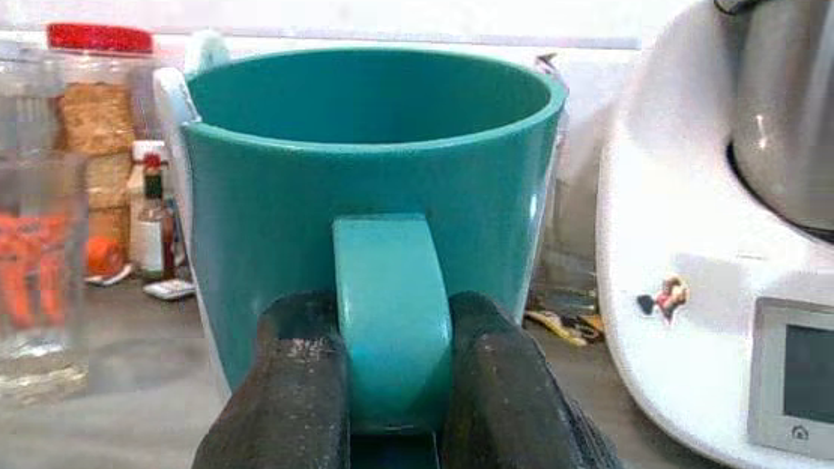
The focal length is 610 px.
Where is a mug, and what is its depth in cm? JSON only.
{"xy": [374, 178], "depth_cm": 8.9}
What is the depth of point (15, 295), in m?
0.361
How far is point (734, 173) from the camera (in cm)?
36.8
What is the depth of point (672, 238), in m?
0.357
